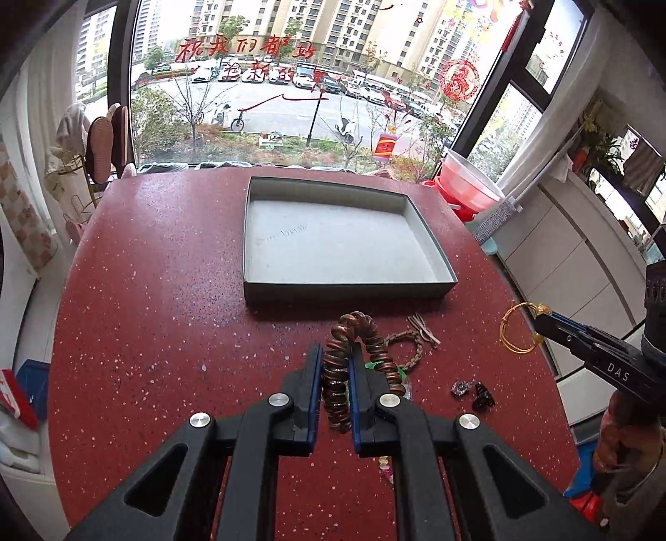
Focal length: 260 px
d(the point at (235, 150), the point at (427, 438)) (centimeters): 127.7
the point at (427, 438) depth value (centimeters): 5.9
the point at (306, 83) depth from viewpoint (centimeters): 83.6
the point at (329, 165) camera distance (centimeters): 121.4
